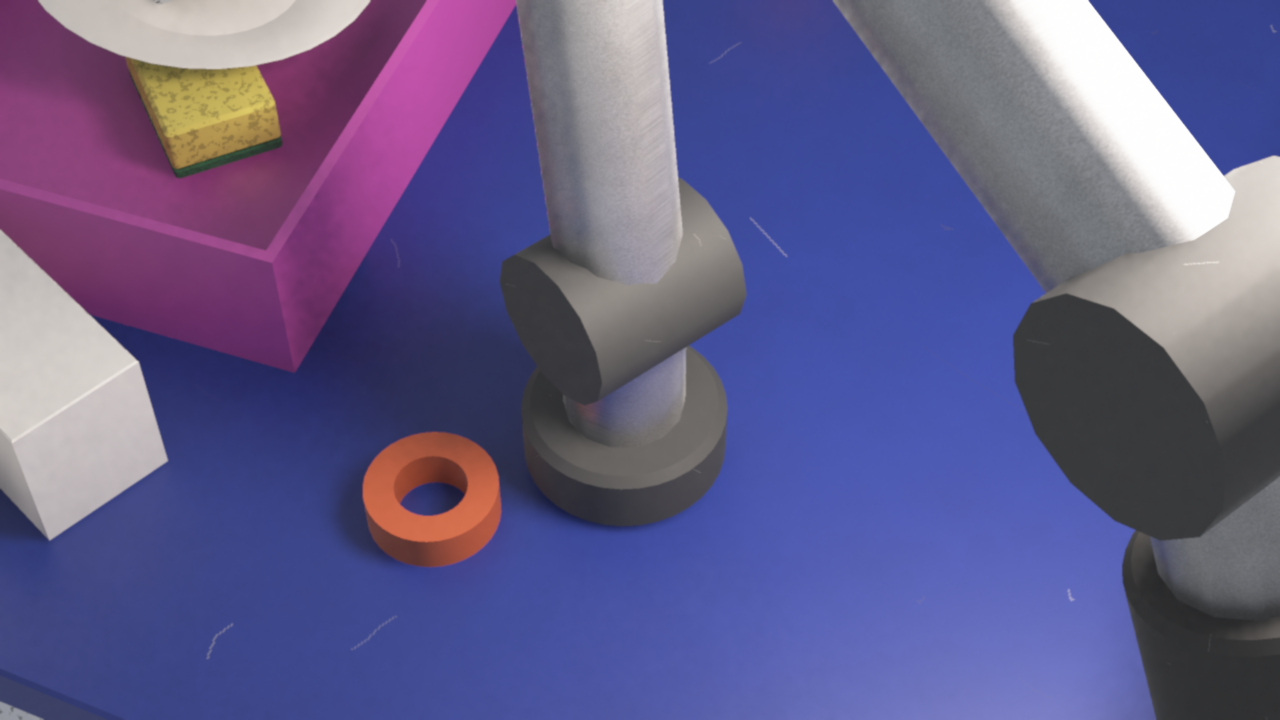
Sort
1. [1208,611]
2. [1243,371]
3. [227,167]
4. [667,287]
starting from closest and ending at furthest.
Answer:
[1243,371] < [1208,611] < [667,287] < [227,167]

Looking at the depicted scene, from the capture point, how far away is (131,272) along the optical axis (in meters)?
0.94

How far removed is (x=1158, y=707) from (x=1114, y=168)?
163 millimetres

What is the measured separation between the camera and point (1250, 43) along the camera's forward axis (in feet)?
3.60

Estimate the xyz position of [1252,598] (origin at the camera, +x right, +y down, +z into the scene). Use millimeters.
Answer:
(157, 61, 528)

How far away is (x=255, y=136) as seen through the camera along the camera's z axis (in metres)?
1.03

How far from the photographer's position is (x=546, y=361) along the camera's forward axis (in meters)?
0.85

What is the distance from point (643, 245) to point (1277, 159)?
0.32 metres

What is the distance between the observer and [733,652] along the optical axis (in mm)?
857

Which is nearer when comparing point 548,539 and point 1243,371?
point 1243,371

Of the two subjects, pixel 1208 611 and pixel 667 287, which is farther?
pixel 667 287

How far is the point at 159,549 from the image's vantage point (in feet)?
2.92

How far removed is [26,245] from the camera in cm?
95.3

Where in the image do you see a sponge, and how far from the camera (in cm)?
(207, 114), 101.5 cm

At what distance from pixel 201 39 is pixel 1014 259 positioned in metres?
0.42

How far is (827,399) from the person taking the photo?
943 millimetres

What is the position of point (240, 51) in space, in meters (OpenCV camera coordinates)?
(-0.199, -0.153, 1.027)

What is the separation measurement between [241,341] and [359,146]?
105 millimetres
